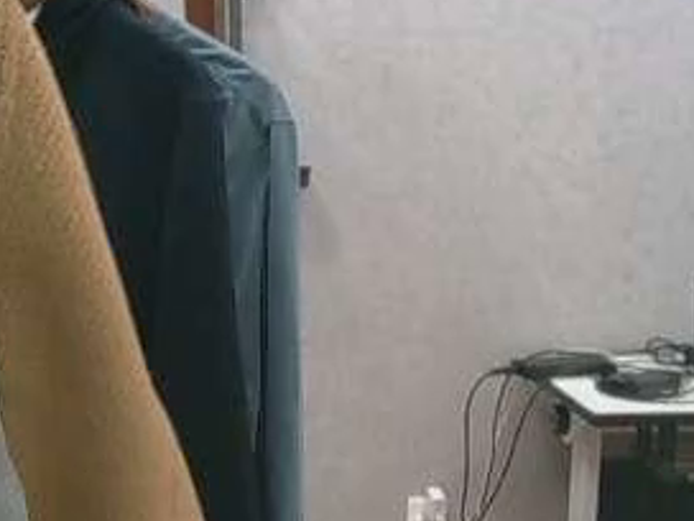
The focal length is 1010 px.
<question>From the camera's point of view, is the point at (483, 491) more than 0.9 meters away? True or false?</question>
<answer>True.</answer>
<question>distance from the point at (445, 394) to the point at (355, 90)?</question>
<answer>0.65 meters.</answer>
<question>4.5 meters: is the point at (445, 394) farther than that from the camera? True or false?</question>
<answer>False.</answer>
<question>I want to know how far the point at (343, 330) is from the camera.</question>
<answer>2.09 meters.</answer>
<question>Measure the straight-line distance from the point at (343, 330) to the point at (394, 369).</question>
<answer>0.13 meters.</answer>
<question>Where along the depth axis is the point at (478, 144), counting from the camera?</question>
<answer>2.08 meters.</answer>
